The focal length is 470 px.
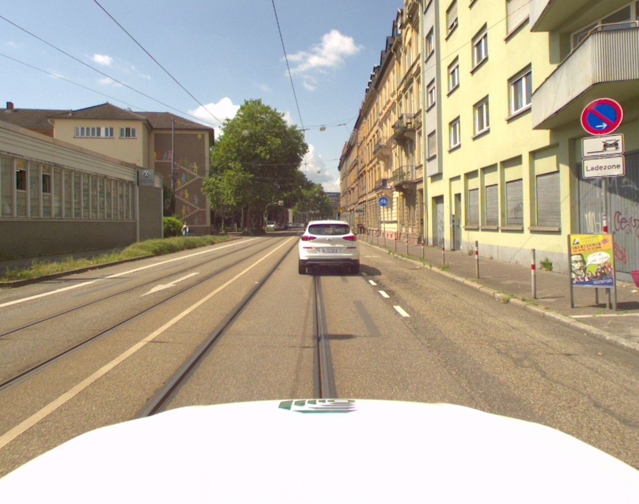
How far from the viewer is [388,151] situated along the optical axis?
3903 cm

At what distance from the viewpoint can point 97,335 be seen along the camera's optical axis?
256 inches

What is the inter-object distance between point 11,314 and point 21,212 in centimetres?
1524

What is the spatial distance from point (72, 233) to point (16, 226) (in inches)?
189

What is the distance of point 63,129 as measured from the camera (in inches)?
2078

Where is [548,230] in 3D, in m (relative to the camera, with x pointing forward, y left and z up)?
(13.65, -6.55, 0.64)

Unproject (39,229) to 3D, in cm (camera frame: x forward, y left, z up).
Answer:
(2256, 1364, 108)

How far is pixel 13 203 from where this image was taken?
809 inches

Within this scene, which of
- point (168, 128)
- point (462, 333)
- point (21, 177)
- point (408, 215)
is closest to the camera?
point (462, 333)

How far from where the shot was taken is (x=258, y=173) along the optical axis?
56.8m

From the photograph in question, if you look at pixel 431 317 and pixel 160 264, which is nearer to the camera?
pixel 431 317

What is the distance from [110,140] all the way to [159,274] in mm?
45976

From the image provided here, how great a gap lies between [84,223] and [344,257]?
65.0ft

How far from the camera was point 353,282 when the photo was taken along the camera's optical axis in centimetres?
1227

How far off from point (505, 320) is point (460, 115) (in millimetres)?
15732

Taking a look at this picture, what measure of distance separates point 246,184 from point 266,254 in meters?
33.7

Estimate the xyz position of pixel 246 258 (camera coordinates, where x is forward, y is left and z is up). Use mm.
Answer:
(21068, 3311, -235)

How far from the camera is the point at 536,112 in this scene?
1258cm

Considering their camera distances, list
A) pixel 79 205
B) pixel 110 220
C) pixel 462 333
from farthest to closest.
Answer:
pixel 110 220
pixel 79 205
pixel 462 333

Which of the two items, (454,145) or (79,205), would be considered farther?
(79,205)

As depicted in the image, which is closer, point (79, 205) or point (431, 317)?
point (431, 317)

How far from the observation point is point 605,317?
7263 mm

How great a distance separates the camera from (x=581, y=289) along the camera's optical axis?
998 centimetres
